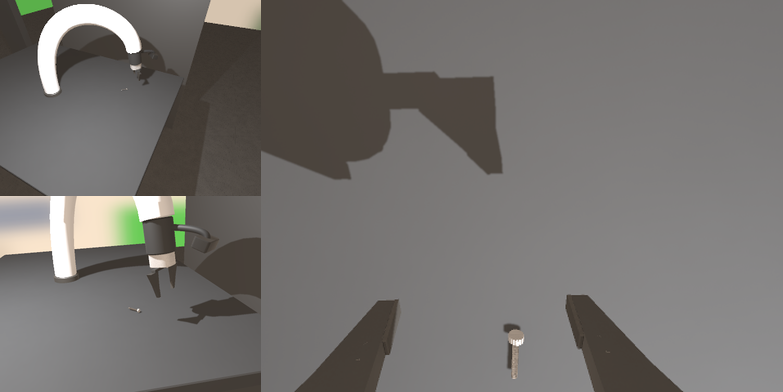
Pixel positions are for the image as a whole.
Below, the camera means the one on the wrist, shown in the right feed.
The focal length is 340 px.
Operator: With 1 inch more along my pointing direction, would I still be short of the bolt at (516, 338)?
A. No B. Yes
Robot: B
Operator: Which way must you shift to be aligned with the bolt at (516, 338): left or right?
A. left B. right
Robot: B
